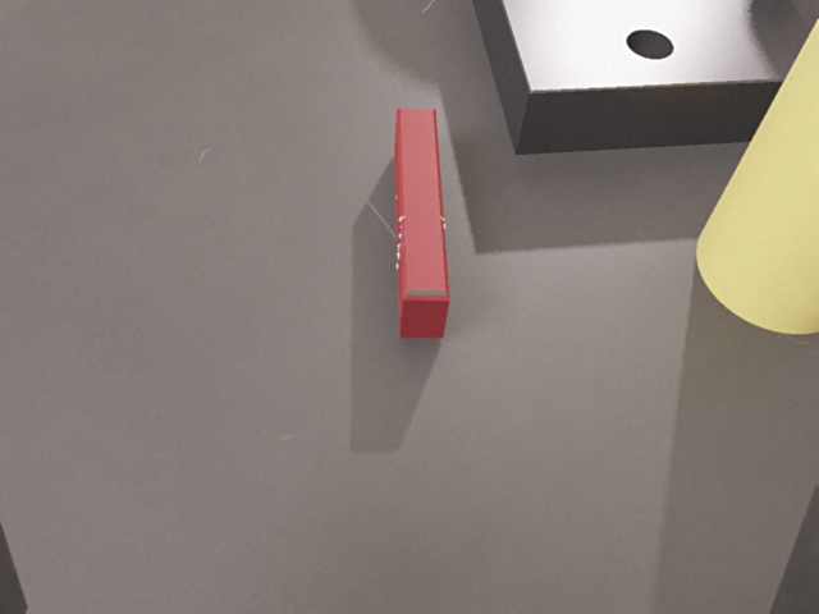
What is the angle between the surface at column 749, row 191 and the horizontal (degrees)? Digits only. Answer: 90
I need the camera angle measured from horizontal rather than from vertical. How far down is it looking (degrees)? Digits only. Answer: 56
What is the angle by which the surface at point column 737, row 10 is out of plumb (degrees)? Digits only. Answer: 90
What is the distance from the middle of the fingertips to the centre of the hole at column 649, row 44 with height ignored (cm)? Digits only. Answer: 15
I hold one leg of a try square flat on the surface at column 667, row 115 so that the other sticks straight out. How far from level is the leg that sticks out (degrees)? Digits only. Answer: 0
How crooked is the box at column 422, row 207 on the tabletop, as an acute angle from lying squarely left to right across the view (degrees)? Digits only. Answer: 88
